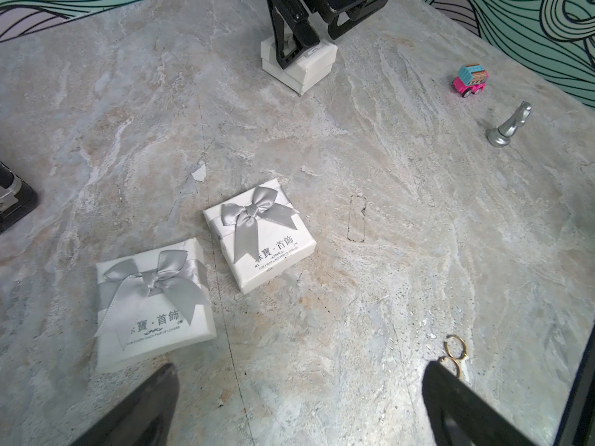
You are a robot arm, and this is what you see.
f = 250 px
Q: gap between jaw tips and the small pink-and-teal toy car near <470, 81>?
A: About 44.9 centimeters
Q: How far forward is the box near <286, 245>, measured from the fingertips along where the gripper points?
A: About 12.3 centimeters
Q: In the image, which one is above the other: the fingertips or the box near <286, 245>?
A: The box near <286, 245>
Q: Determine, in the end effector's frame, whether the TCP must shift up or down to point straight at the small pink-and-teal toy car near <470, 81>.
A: Up
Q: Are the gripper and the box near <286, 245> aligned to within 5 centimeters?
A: Yes
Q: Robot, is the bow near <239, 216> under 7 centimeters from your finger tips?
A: No
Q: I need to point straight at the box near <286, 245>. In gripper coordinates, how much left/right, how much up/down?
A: 1.2 centimeters left / 2.2 centimeters down
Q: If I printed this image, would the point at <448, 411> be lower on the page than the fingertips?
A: Yes
